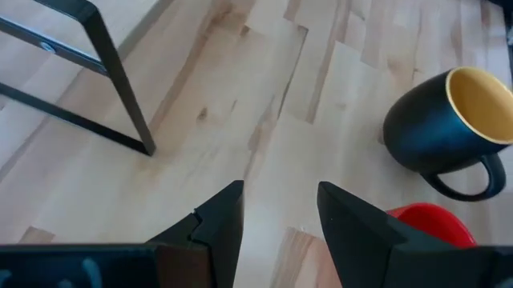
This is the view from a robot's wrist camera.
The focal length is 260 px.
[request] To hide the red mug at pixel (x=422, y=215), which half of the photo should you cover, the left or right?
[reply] Right.
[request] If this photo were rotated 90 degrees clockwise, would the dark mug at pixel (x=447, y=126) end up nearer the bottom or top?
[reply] Bottom.
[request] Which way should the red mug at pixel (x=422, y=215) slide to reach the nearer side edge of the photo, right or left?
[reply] Right.
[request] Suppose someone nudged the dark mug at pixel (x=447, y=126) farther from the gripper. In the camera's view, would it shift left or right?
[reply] Right.
